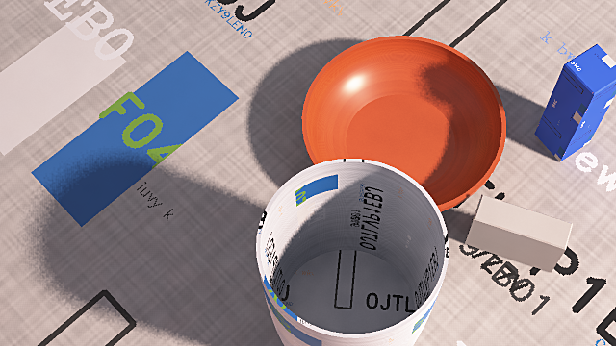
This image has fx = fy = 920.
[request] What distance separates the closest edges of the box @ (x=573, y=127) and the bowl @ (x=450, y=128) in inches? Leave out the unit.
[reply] 1.0
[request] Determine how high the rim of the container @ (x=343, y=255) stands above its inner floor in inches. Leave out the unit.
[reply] 4.5
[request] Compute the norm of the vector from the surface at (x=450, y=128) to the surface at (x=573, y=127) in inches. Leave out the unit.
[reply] 3.3
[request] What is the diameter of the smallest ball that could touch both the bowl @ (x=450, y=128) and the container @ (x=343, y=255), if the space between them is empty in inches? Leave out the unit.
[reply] 0.5
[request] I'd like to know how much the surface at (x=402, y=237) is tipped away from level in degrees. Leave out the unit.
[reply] 87
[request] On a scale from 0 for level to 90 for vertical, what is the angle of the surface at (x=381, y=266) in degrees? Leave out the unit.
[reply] 1
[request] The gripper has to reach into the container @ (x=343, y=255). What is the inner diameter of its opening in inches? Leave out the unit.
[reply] 3.6
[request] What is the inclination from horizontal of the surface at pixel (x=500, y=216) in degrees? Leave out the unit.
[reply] 0
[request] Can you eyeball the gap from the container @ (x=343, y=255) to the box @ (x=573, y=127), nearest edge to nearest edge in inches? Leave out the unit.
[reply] 5.1
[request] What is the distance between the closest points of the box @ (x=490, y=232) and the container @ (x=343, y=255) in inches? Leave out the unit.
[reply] 1.7
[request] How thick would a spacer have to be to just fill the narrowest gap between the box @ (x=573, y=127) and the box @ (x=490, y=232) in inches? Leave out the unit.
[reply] 2.3
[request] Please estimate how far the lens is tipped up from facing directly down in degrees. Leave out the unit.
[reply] 26
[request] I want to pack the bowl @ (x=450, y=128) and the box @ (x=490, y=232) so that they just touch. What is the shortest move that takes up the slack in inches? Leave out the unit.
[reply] 0.2
